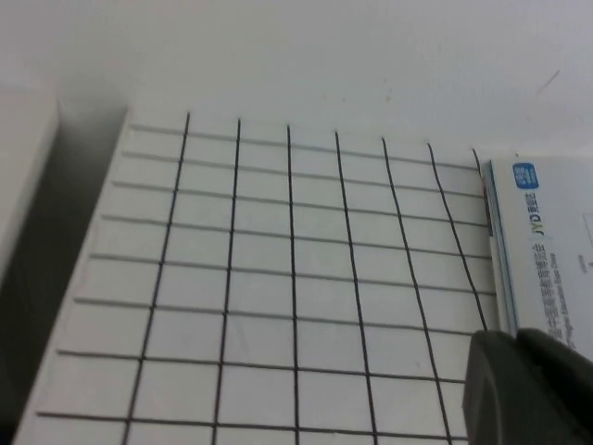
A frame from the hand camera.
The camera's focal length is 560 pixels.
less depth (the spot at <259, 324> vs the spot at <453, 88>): the spot at <259, 324>
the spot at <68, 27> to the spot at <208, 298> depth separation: 7.3 centimetres
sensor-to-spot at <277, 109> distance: 58.9 centimetres
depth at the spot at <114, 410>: 35.8 centimetres
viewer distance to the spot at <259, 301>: 44.3 centimetres
